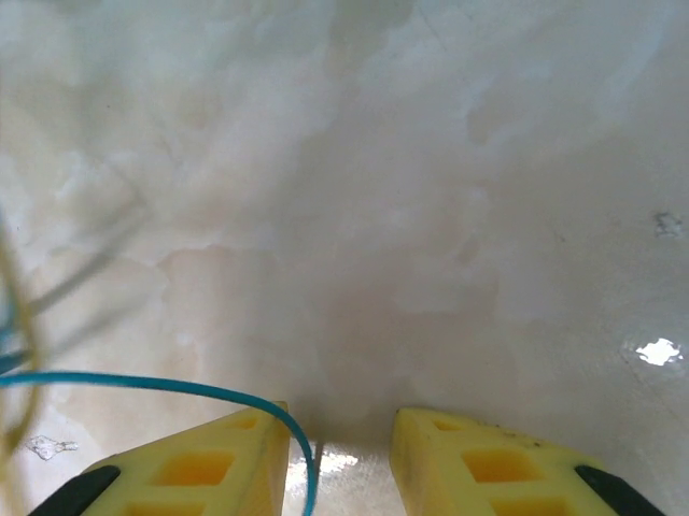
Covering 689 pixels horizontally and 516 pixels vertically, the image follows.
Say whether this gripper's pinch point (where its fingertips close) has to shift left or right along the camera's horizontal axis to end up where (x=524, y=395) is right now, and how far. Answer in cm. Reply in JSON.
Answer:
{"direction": "right", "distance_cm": 3.5}

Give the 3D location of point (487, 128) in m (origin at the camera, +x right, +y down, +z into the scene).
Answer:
(0.026, -0.024, 0.076)

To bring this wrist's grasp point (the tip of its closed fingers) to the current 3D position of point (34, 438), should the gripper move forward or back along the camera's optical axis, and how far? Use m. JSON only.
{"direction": "forward", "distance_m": 0.020}

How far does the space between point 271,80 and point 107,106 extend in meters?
0.039

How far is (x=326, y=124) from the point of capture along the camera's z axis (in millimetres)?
82

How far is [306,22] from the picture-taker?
0.079m

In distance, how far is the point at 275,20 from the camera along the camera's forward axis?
0.264ft

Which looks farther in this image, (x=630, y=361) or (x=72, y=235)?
(x=72, y=235)

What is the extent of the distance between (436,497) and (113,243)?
0.085 m

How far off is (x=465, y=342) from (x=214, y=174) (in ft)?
0.203

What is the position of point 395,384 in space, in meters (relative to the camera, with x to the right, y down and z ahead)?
(0.011, 0.025, 0.088)

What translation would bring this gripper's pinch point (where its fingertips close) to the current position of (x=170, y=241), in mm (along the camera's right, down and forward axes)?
(-39, -40, 1)

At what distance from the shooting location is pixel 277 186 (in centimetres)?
8.6

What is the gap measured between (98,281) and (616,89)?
113mm

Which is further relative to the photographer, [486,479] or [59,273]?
[59,273]

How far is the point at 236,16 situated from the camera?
82 mm

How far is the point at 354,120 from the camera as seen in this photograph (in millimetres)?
81

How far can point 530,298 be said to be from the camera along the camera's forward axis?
0.079 meters

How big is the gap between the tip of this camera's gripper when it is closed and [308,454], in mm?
12

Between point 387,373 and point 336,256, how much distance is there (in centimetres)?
2.7

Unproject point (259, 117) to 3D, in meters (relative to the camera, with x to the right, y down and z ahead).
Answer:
(-0.017, -0.029, 0.085)

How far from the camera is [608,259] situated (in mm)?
75

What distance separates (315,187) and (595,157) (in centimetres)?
5.1

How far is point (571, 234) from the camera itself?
0.076 meters

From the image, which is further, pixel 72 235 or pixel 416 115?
pixel 72 235
